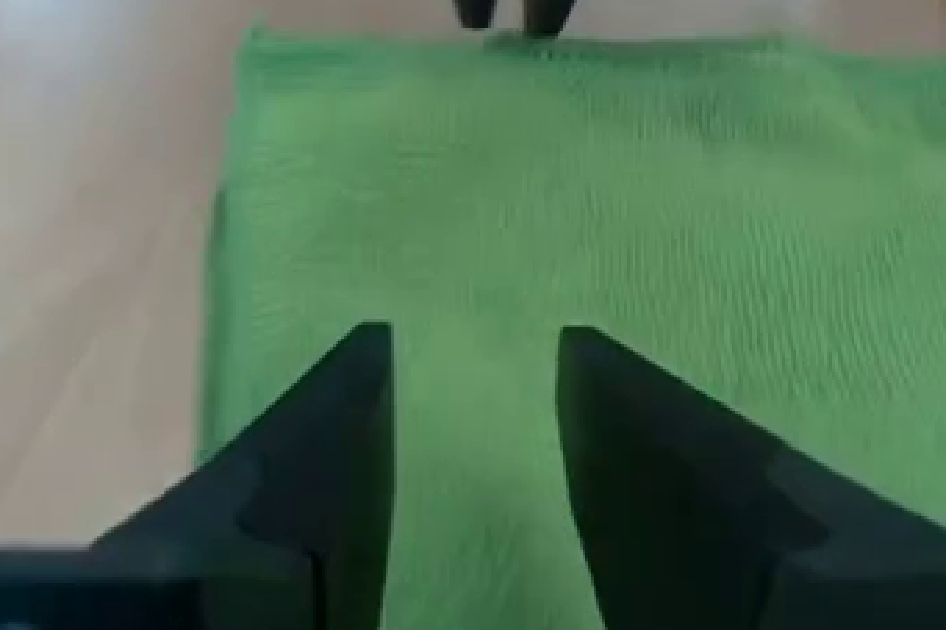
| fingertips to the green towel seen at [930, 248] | 99 millimeters |
